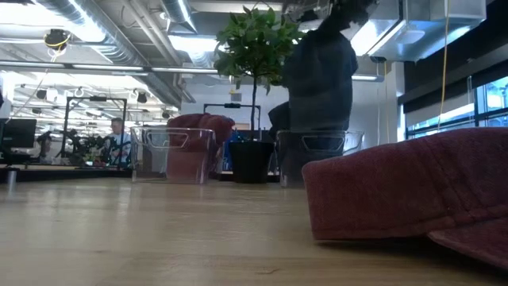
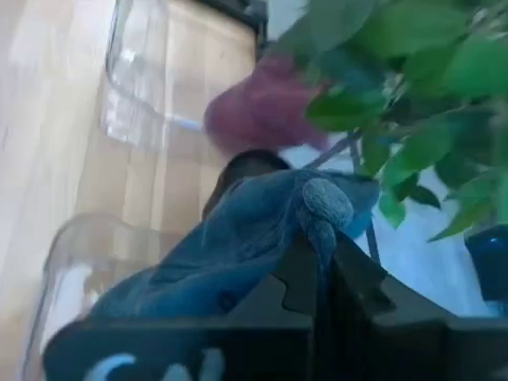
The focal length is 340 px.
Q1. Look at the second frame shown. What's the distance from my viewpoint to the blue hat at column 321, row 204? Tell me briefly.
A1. 9.7 centimeters from the camera.

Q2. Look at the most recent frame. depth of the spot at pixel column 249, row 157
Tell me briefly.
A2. Close to 41.5 centimeters.

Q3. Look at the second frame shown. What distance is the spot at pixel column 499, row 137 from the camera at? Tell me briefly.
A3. 13.2 centimeters.

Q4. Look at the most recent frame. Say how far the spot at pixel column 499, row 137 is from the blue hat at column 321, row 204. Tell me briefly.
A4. approx 9.2 centimeters

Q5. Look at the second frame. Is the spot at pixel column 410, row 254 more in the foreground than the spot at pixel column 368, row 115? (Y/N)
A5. N

